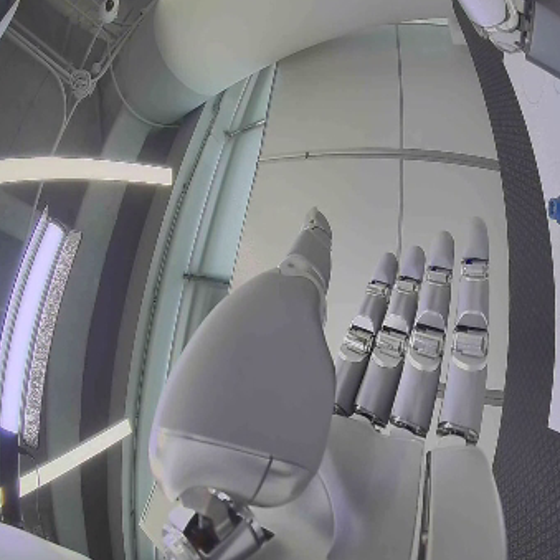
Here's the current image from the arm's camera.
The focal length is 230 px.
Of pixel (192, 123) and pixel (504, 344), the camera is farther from pixel (192, 123).
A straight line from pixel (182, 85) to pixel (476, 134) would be 186 centimeters long.
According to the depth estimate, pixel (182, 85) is 135 centimeters from the camera.
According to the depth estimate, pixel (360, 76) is 110 centimeters from the camera.
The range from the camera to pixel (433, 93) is 85 centimeters.
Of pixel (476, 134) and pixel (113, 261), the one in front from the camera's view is pixel (476, 134).
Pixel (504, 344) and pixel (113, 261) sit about 243 centimeters from each other.
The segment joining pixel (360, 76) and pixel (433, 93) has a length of 45 centimeters.
